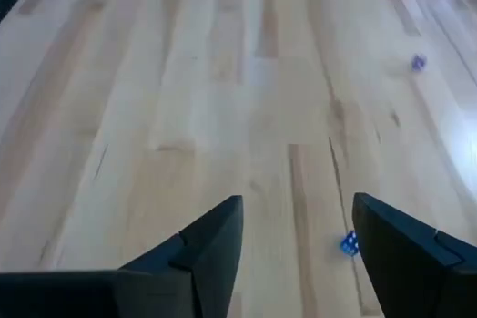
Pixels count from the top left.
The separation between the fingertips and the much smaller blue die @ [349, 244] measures 15.1 centimeters.
